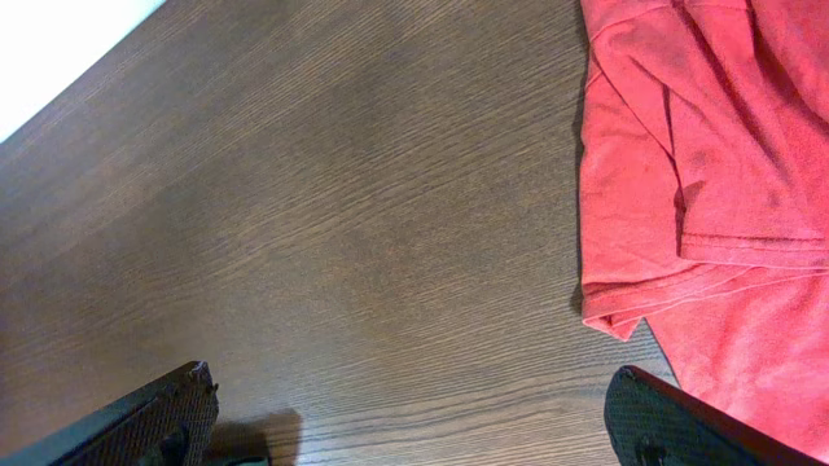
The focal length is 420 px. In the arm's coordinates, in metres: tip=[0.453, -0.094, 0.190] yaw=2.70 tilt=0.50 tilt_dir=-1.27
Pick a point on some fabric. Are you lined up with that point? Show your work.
Fabric: pixel (704, 194)
Spot straight below the gripper: (515, 267)
Offset right in the picture ≈ 0.101 m
Offset up in the picture ≈ 0.048 m
Picture right, in the arm's axes = (cos(yaw), sin(yaw)) = (cos(2.70), sin(2.70)) = (-0.904, 0.427)
Picture up, in the arm's axes = (-sin(yaw), cos(yaw)) = (-0.427, -0.904)
Move = offset right · picture right + offset up · picture up = 0.101 · (-0.904, 0.427) + 0.048 · (-0.427, -0.904) = (-0.112, 0.000) m
Target = tip + move = (0.453, -0.094) + (-0.112, 0.000) = (0.341, -0.094) m
Length of the move = √((-0.112)² + 0.000²) = 0.112 m
Lined up (within 0.02 m)? 0.112 ≥ 0.02, so no
